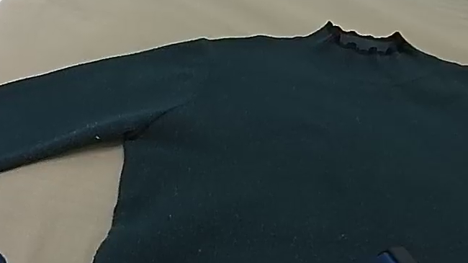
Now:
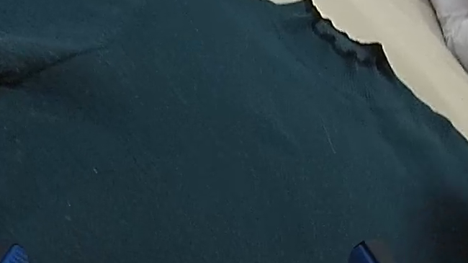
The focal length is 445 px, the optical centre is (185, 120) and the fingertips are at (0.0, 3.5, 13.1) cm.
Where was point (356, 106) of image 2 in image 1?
[383, 88]
